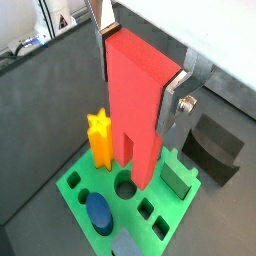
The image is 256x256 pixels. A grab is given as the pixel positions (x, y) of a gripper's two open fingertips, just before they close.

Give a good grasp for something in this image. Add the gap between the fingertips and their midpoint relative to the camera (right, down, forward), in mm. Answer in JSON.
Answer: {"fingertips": [[88, 231], [111, 201]], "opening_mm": 58, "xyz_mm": [-46, 123, 296]}

